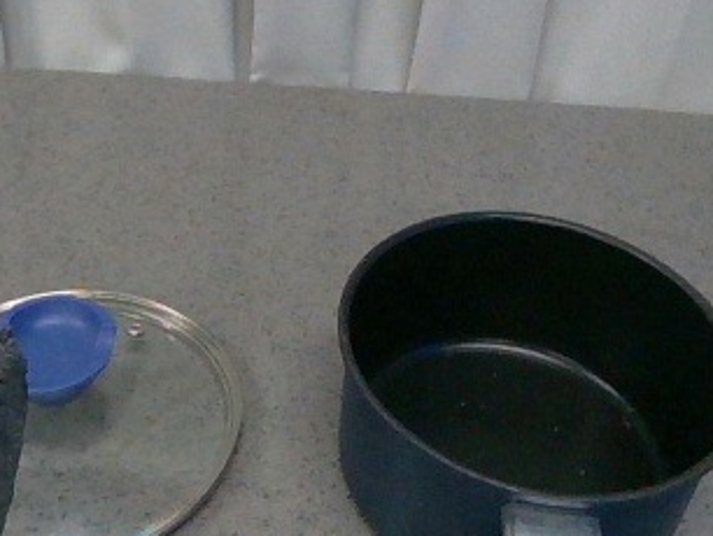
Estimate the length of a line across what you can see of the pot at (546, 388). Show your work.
Physical size ~ 13.5 cm
Opposite edges: (341, 416), (682, 514)
Size in pixels = sqrt((682 - 341)**2 + (514 - 416)**2) = 355 px
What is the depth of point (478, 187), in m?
0.632
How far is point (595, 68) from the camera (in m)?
0.722
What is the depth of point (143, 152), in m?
0.642
